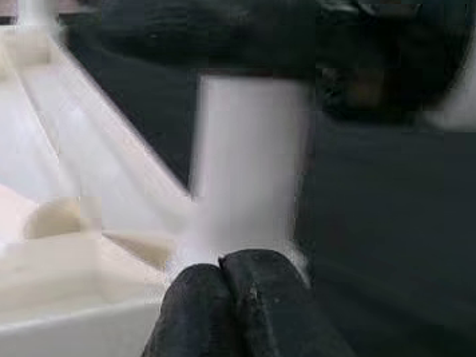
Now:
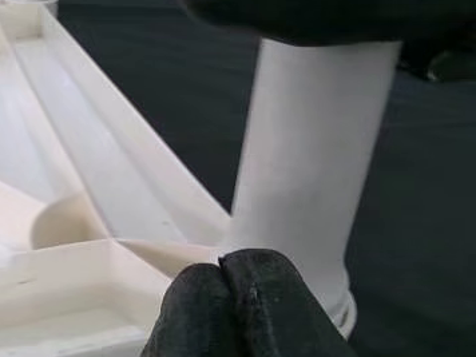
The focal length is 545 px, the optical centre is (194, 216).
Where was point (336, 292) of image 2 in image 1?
hidden
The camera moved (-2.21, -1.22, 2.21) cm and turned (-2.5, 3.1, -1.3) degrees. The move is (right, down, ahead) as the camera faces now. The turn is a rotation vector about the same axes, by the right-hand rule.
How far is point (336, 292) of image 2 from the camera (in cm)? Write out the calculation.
In image 1: hidden, so can't triangulate
Estimated depth ≈ 17.9 cm
